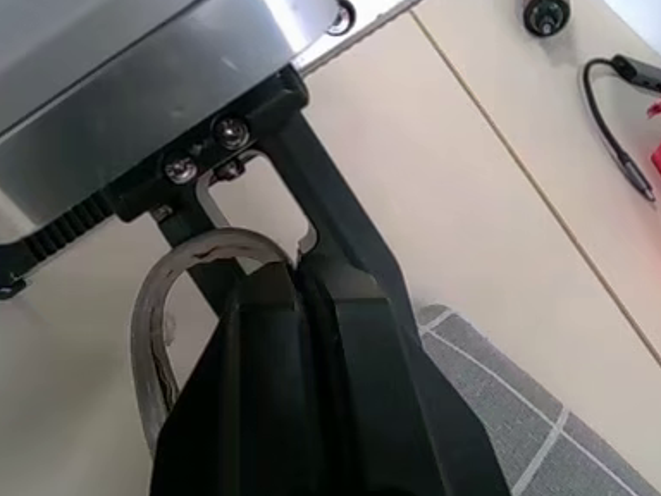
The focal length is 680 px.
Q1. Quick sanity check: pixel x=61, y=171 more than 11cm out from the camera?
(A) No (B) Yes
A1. A

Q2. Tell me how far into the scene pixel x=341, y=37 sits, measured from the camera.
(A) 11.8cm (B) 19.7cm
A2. A

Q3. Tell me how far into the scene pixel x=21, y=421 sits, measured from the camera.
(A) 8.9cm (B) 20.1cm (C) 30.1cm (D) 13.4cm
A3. D

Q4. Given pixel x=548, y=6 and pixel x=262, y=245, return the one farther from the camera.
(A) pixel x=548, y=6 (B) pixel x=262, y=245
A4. A

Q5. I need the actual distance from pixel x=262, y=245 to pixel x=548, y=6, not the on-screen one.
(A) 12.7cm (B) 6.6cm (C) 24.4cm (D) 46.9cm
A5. D

